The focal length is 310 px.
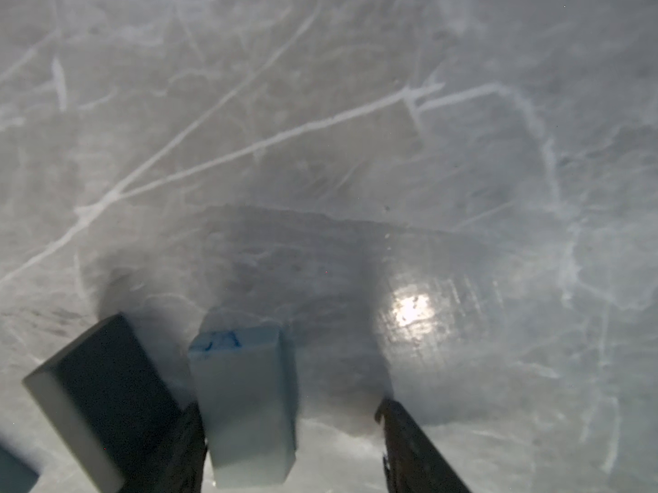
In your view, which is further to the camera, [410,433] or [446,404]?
[446,404]

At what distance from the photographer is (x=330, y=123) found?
7.8 centimetres

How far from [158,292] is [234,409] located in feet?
0.126

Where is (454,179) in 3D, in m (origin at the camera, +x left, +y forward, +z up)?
(-0.032, 0.084, 0.016)

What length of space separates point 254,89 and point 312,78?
0.047 feet

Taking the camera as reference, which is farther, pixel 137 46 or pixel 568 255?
pixel 568 255

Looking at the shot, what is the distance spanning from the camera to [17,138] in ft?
0.234

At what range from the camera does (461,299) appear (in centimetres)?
9.3

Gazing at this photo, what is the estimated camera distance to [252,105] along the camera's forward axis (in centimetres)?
7.5

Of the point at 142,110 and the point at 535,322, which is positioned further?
the point at 535,322

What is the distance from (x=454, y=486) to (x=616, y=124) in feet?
0.290

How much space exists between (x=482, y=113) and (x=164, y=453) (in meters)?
0.110

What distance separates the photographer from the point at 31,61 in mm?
68

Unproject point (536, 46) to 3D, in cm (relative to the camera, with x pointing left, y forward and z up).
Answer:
(-4.8, 7.8, 4.4)

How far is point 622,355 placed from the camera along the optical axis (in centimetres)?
10.1

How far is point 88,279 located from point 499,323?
120 millimetres

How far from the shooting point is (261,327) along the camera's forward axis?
8.9 cm

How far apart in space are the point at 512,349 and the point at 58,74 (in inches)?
5.60

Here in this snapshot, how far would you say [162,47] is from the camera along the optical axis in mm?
70

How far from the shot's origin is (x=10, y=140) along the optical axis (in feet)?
0.234

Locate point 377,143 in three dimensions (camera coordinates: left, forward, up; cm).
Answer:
(-1.2, 8.0, 2.4)
